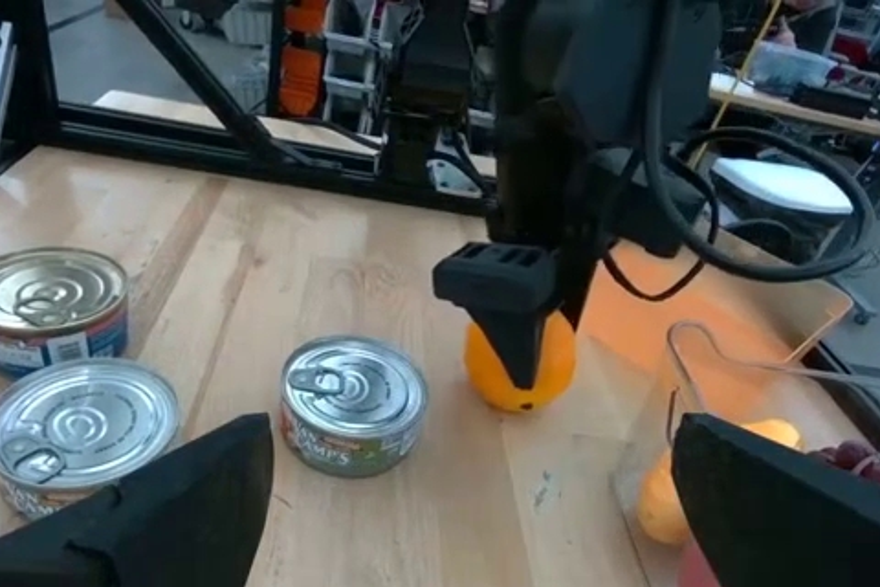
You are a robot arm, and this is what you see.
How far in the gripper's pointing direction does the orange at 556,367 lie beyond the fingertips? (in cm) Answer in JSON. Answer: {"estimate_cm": 24.9}
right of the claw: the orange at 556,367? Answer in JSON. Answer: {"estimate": true}
